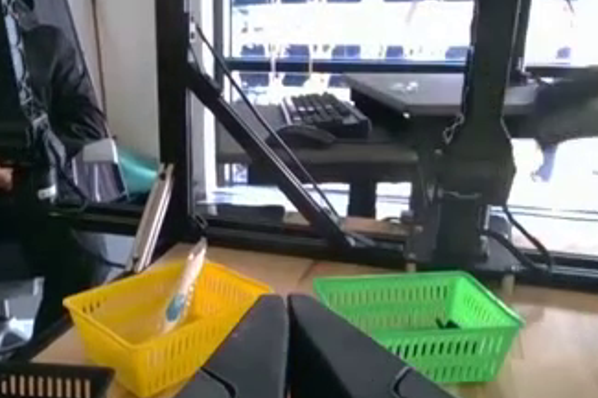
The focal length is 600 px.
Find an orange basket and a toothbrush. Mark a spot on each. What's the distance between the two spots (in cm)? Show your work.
Orange basket: at (116, 312), depth ≈ 54.6 cm
Toothbrush: at (177, 306), depth ≈ 53.2 cm
Gap in the image plane ≈ 5.7 cm
Depth gap = 54.6 - 53.2 = 1.4 cm
Straight-line distance = √(gap in the image plane² + depth gap²) = √(5.7² + 1.4²) = 5.9 cm
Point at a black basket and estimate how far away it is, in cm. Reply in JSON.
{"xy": [50, 395], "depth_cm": 42.0}
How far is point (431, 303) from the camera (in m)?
0.564
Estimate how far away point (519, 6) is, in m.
0.601
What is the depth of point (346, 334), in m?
0.085
